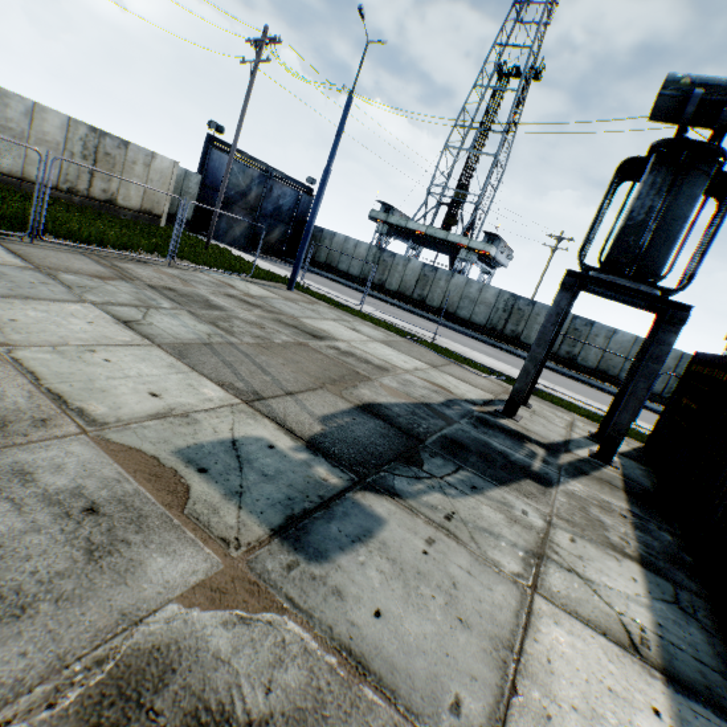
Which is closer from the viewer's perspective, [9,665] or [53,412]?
[9,665]

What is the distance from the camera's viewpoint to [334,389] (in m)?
7.64

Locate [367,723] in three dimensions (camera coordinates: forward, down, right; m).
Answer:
(2.45, 2.01, 0.02)

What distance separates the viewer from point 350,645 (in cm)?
288

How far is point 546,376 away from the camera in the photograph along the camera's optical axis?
863 inches

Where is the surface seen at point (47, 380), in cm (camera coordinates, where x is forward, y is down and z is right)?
(455, 18, -346)

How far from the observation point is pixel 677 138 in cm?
819

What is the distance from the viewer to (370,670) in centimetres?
276

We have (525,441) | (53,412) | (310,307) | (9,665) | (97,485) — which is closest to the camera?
(9,665)

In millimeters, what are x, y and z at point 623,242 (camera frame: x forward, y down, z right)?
(8891, -2531, 5405)

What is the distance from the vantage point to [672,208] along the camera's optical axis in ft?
27.5

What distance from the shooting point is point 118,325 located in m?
6.88

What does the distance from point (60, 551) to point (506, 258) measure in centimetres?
4613

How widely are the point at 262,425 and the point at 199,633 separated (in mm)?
2927

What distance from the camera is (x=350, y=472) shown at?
5.05 meters

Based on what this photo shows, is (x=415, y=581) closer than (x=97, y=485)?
No

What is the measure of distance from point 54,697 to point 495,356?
22209 millimetres

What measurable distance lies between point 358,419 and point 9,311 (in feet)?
17.2

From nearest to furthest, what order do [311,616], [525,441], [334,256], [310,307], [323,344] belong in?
[311,616], [525,441], [323,344], [310,307], [334,256]

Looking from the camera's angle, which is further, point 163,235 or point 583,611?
point 163,235

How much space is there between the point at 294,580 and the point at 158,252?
15308 millimetres

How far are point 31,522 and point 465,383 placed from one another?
10.7 meters

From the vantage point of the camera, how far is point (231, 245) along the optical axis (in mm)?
30142
